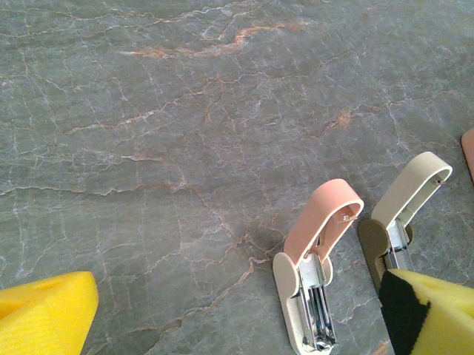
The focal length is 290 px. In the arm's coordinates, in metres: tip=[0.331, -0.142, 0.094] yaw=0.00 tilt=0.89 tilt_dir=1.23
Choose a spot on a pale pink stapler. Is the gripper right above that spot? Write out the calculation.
Pale pink stapler: at (301, 266)
Spot straight below the gripper: (183, 288)
Offset right in the picture ≈ 0.066 m
Offset up in the picture ≈ 0.012 m
Picture right, in the arm's axes = (cos(yaw), sin(yaw)) = (cos(0.00), sin(0.00)) = (1.000, 0.000)
Picture up, in the arm's axes = (-sin(yaw), cos(yaw)) = (0.000, 1.000)
Move = offset right · picture right + offset up · picture up = 0.066 · (1.000, 0.000) + 0.012 · (0.000, 1.000) = (0.066, 0.012) m
Goal = tip + move = (0.331, -0.142) + (0.066, 0.012) = (0.397, -0.130) m
Length of the move = √(0.066² + 0.012²) = 0.067 m
Lined up (within 0.02 m)? 0.067 ≥ 0.02, so no
